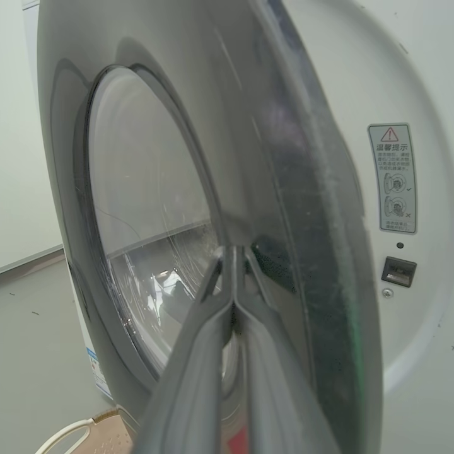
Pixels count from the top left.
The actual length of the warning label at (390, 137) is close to 76 mm.
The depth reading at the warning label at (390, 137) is 207 mm.
